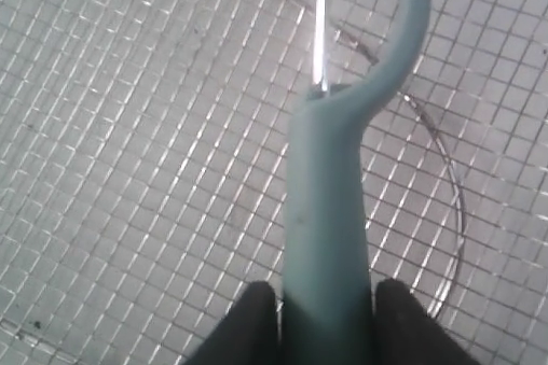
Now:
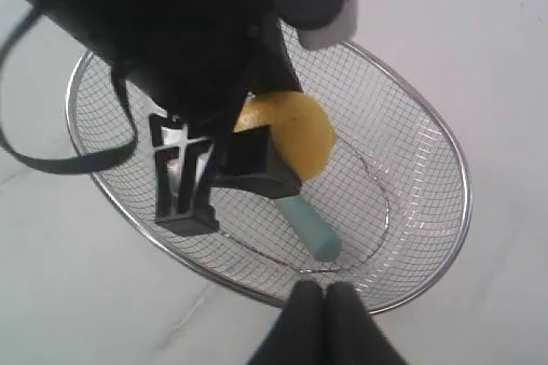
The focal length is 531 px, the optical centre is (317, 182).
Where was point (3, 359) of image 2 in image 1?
out of view
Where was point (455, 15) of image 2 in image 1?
out of view
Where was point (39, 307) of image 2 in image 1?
out of view
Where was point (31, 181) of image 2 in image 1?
out of view
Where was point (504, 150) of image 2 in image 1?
out of view
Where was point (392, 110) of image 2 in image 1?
out of view
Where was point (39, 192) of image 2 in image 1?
out of view
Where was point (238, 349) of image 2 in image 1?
out of view
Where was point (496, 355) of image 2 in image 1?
out of view
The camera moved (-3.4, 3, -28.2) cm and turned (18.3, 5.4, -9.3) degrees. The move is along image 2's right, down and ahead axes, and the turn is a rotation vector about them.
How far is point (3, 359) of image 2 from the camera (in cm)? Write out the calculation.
Same point in image 1: out of view, so can't triangulate
Depth by eye ≈ 35.8 cm
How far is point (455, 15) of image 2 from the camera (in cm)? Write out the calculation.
Same point in image 1: out of view, so can't triangulate
Depth by eye ≈ 54.2 cm
